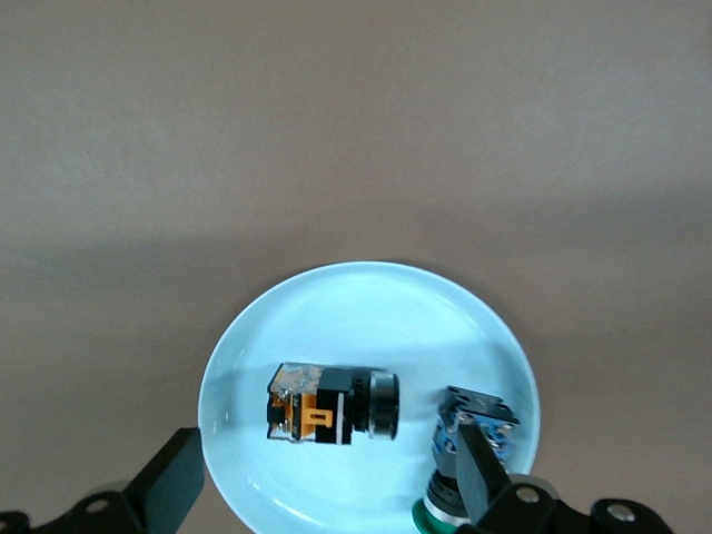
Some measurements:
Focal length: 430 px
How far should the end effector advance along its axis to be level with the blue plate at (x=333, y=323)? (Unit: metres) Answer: Approximately 0.077 metres.
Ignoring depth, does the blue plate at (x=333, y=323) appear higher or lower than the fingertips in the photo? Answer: Higher.
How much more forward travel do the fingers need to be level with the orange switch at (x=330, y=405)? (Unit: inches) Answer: Approximately 1.8 inches.
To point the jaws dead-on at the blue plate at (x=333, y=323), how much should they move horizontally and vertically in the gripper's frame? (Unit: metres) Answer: 0.004 metres left, then 0.027 metres up.
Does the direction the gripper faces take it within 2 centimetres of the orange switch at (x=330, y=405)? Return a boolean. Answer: True
